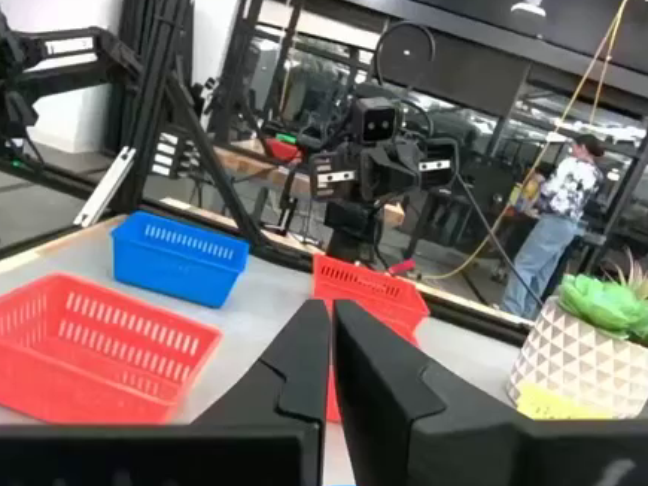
[request] From the camera's point of view, is pixel (507,106) more than 5.8 meters away? (Y/N)
[reply] N.
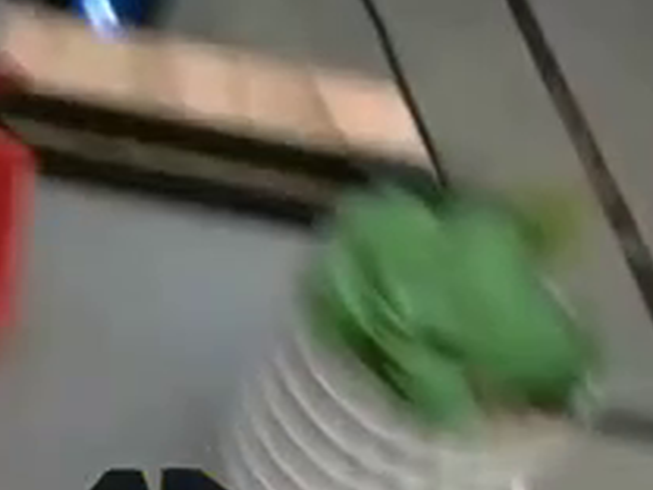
[request] From the camera's point of view, is pixel (32,92) more than 1 meter away? (Y/N)
[reply] N.
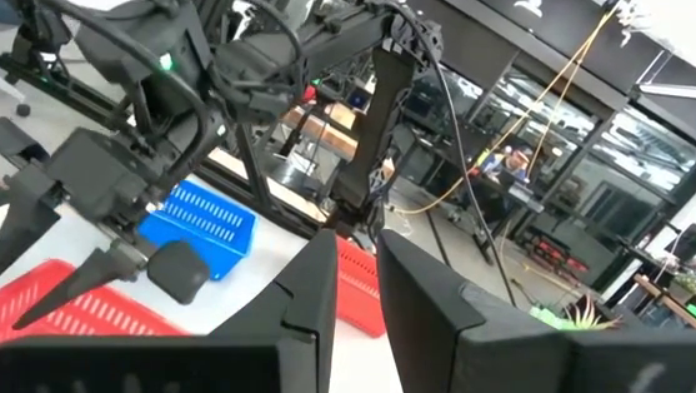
[request] From the camera's point of view, is pixel (565,14) more than 7 meters away? (Y/N)
[reply] N.
